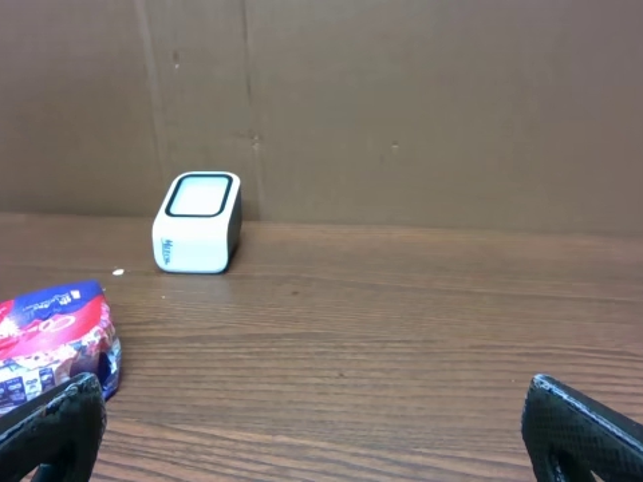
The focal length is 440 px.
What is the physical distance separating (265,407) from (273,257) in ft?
0.809

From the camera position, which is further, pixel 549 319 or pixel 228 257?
pixel 228 257

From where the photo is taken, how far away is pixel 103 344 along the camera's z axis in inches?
12.81

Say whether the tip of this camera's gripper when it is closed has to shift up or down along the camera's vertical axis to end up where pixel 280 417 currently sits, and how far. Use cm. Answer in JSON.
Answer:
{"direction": "down", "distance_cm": 9.6}

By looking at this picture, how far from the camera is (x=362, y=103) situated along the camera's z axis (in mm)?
571

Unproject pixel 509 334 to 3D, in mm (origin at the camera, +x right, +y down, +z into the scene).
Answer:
(175, 87, 407)

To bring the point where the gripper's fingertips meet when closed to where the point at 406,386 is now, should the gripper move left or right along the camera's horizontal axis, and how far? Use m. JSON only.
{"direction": "right", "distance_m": 0.070}

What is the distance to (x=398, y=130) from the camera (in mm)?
580

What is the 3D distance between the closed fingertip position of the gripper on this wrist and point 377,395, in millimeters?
263

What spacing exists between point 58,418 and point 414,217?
22.97 inches

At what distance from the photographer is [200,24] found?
55.5 cm

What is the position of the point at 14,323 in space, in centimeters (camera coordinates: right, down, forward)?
(-23.7, 6.4, 32.7)

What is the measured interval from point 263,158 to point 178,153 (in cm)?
12.7

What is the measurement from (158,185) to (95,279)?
20.2 cm

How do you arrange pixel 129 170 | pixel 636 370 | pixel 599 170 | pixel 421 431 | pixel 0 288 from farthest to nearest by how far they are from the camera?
pixel 129 170 → pixel 599 170 → pixel 0 288 → pixel 636 370 → pixel 421 431

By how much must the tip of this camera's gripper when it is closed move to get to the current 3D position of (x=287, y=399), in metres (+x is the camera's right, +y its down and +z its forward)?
(-0.024, 0.088, 0.240)

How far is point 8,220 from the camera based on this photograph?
0.673 metres

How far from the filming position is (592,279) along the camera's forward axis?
1.632ft

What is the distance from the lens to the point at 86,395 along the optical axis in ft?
0.286

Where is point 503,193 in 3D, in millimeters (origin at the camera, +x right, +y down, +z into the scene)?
(248, -65, 597)

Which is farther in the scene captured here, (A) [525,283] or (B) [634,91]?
(B) [634,91]

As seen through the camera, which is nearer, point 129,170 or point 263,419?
point 263,419

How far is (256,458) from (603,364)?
29.5 centimetres

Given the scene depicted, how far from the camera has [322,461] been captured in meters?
0.287

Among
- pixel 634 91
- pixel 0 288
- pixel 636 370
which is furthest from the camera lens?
pixel 634 91

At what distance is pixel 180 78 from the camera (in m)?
0.586

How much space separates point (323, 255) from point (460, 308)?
18.3 cm
